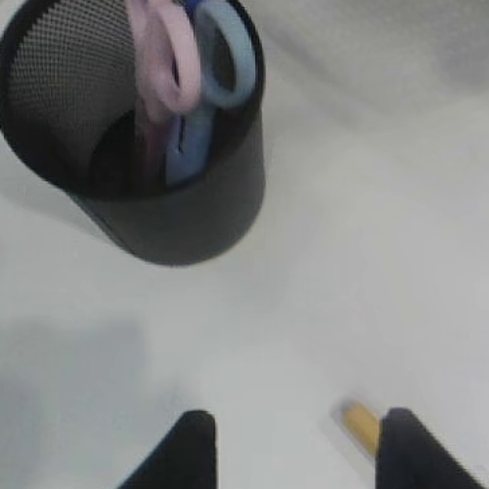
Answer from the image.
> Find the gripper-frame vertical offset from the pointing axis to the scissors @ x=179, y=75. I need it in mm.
For the arm to point straight at the scissors @ x=179, y=75, its up/down shift in the gripper's own frame is 59 millimetres up.
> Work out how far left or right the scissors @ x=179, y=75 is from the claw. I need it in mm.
For the scissors @ x=179, y=75: 36 millimetres to the left.
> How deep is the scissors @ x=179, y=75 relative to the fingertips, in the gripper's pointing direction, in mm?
111 millimetres from the fingertips.
